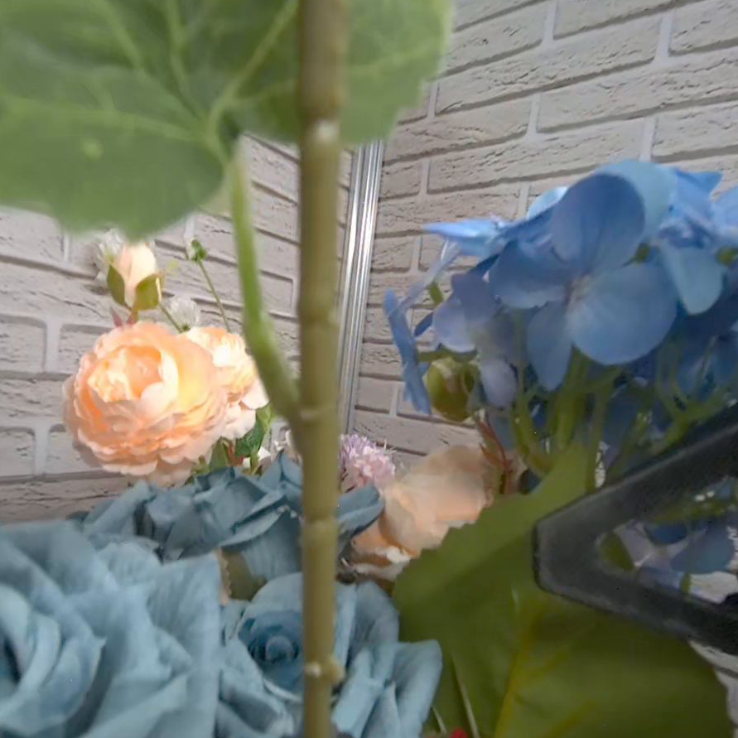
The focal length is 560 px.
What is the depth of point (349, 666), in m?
0.144
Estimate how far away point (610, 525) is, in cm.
12.7
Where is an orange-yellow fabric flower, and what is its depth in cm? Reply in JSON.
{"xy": [145, 391], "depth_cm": 26.1}
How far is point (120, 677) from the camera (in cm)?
9.0
